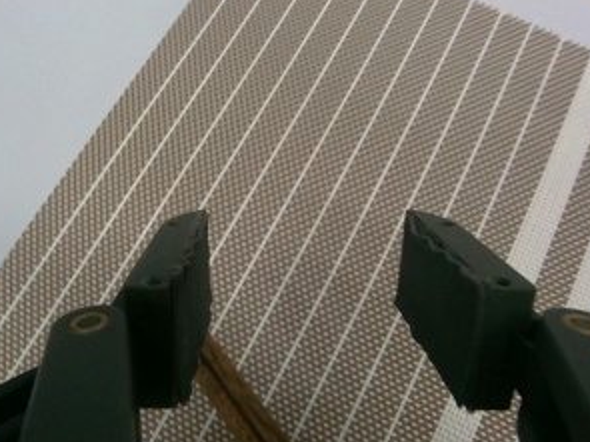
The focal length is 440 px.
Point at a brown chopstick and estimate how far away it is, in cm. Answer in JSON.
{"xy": [243, 413], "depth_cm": 13.4}
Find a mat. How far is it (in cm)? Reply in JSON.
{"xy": [405, 101], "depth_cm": 16.4}
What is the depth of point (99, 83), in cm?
16.7
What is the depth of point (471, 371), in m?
0.073
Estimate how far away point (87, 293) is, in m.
0.146
